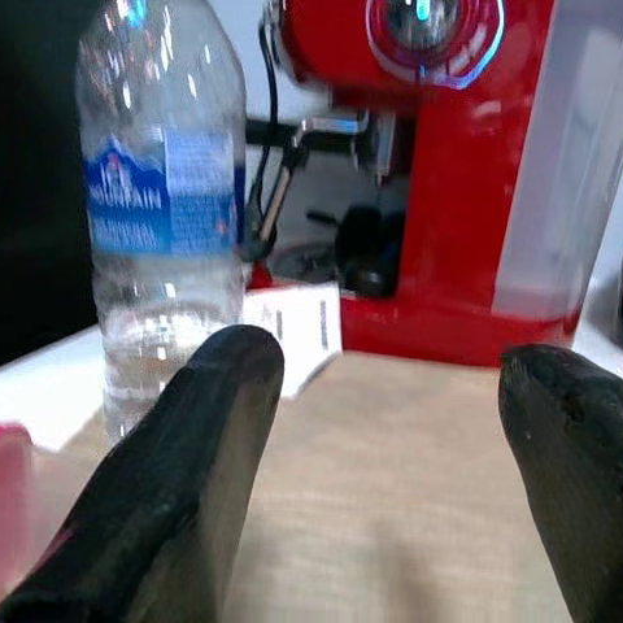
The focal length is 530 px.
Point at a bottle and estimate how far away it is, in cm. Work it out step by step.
Position in the image: (160, 87)
Endpoints: (90, 222), (241, 208)
Size in pixels = sqrt((241 - 90)**2 + (222 - 208)**2) = 152 px
True size ~ 5.8 cm
Distance from the camera = focal length * true size / size in pixels = 530 * 5.8 / 152 = 20.2 cm
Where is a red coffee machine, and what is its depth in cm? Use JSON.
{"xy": [497, 104], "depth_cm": 31.9}
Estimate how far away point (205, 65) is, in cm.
19.1
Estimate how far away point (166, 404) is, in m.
0.071
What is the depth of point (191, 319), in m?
0.216
